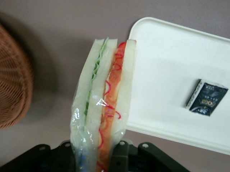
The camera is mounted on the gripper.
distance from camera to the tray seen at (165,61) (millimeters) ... 304
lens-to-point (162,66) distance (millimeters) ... 309
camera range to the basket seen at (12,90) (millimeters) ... 350
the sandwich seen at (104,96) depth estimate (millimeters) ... 124
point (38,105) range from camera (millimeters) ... 377
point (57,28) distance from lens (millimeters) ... 298
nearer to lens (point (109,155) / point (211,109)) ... point (109,155)
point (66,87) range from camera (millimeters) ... 351
